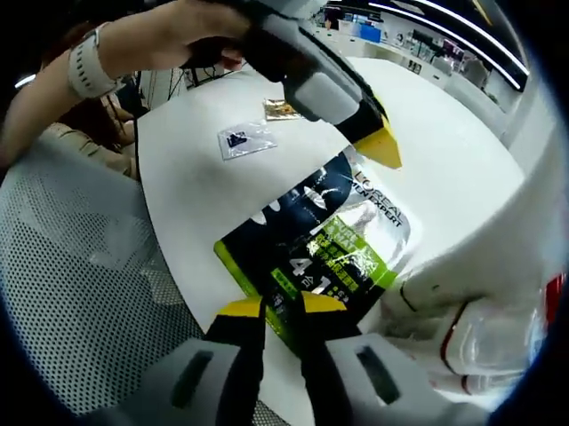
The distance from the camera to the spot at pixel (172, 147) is 0.211 meters.
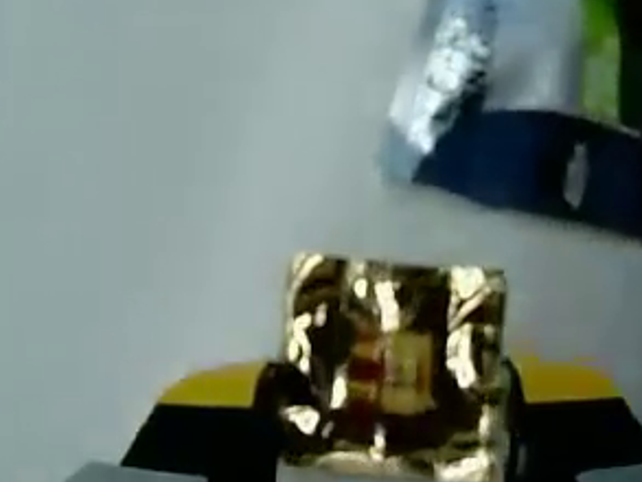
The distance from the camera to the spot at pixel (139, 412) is 0.133 meters.
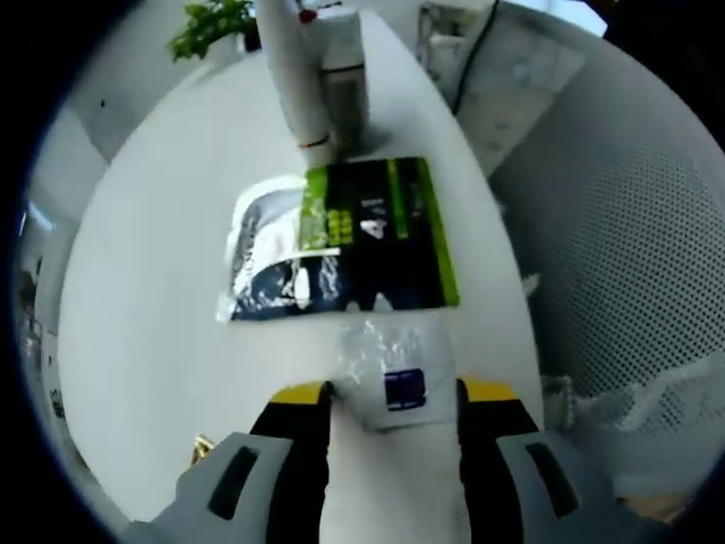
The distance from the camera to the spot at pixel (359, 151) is 0.182 meters.
